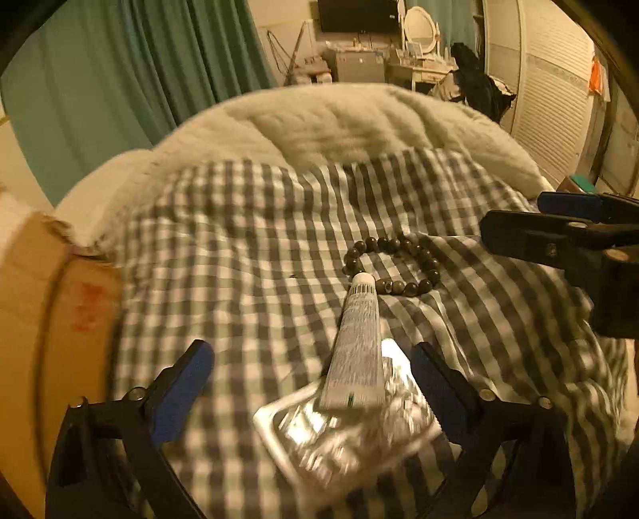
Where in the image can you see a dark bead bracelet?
(393,262)

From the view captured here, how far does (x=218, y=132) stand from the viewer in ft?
0.811

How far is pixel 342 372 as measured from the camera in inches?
5.04

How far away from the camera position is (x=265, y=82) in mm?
1557

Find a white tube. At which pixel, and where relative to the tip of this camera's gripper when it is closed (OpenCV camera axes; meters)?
(358, 339), offset (0.028, 0.006, 0.010)

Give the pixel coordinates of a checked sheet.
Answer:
[240, 260]

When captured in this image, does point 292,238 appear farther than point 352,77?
No

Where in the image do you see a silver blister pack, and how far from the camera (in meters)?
(348, 439), 0.110 meters

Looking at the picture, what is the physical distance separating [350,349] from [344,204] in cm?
15.3

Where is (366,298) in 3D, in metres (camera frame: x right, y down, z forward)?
(0.038, 0.019, 0.167)

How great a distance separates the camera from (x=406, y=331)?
15.3 centimetres

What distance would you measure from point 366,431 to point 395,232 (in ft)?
0.567

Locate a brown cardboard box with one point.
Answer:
[44, 319]

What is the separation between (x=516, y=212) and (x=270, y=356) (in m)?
0.174

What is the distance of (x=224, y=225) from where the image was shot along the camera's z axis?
0.201 metres

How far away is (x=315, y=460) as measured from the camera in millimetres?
104

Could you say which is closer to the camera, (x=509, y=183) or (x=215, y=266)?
(x=215, y=266)

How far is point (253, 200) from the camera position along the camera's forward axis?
20.8 cm

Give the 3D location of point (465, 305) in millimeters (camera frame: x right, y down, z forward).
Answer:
(109, 24, 147)

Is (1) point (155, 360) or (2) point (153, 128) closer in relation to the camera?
(1) point (155, 360)

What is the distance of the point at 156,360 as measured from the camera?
0.423ft

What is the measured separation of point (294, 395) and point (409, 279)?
0.126 metres
